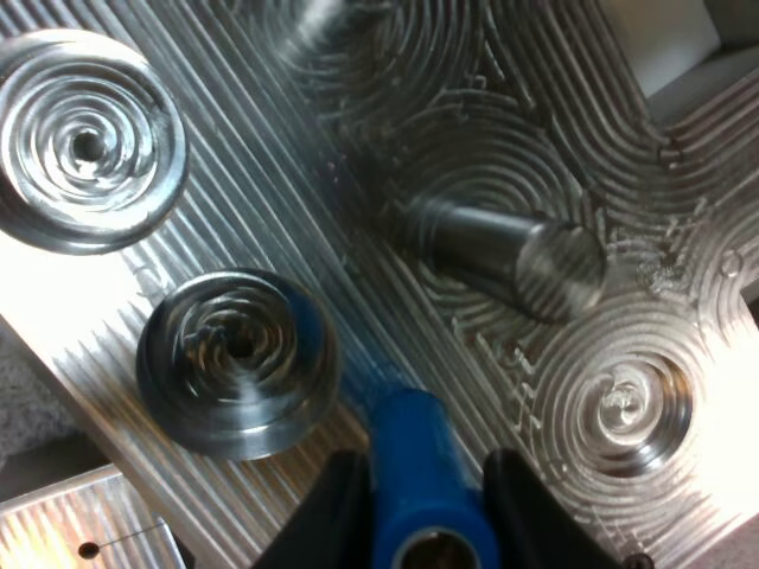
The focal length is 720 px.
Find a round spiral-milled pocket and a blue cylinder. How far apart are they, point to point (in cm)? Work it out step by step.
Round spiral-milled pocket: pixel (93, 142), depth ≈ 13.7 cm
Blue cylinder: pixel (422, 494), depth ≈ 9.4 cm
Gap in the image plane ≈ 8.1 cm
Depth gap = 13.7 − 9.4 = 4.3 cm
Distance = √(gap in the image plane² + depth gap²) = √(8.1² + 4.3²) = 9.2 cm
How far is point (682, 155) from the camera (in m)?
0.16
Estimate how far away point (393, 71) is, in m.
0.14
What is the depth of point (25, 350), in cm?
13.9
